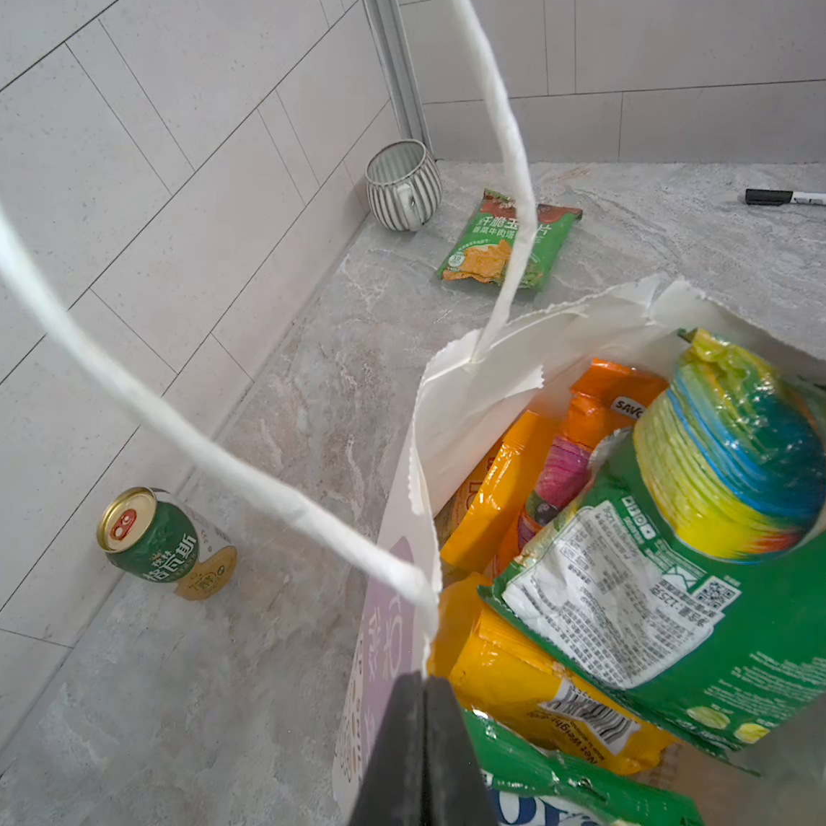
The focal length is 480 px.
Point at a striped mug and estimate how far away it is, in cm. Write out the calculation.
Location: (415, 192)
Endpoints: (368, 198), (437, 176)
Apparent size = √((437 - 368)² + (198 - 176)²) = 72 px
Real size ≈ 9.7 cm
Depth = focal length × real size / apparent size = 480 × 9.7 / 72 = 64.7 cm
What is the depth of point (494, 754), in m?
0.22
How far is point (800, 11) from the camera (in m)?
0.51
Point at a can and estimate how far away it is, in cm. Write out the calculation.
Location: (156, 539)
Endpoints: (108, 507), (224, 584)
Apparent size = √((224 - 108)² + (584 - 507)²) = 139 px
Real size ≈ 12.0 cm
Depth = focal length × real size / apparent size = 480 × 12.0 / 139 = 41.4 cm
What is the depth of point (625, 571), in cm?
19.1
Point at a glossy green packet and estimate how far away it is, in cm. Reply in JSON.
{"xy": [550, 788], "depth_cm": 22.4}
